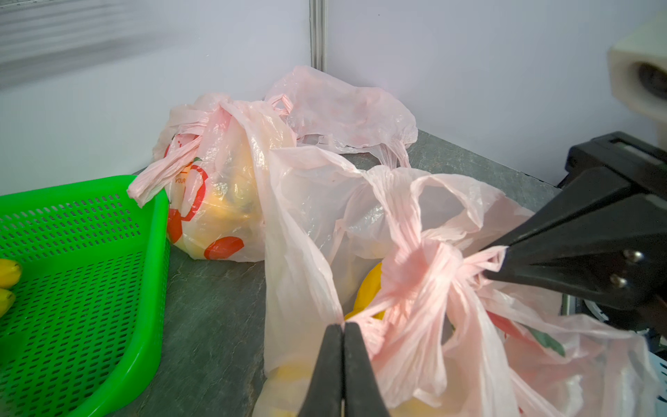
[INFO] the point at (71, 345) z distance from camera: 26.5 cm
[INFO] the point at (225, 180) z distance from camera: 30.5 cm
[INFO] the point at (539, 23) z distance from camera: 43.5 cm
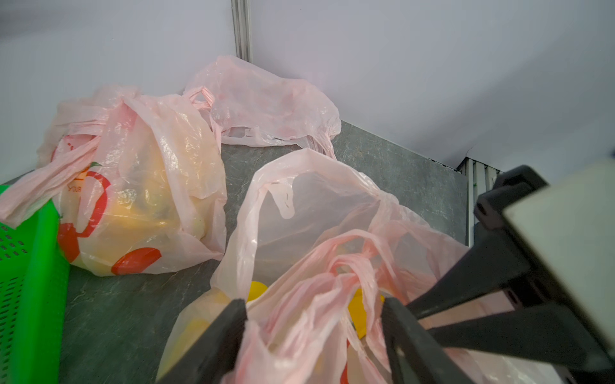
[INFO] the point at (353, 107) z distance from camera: 63.7 cm
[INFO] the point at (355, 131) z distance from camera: 58.0 cm
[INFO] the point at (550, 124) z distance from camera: 46.9 cm
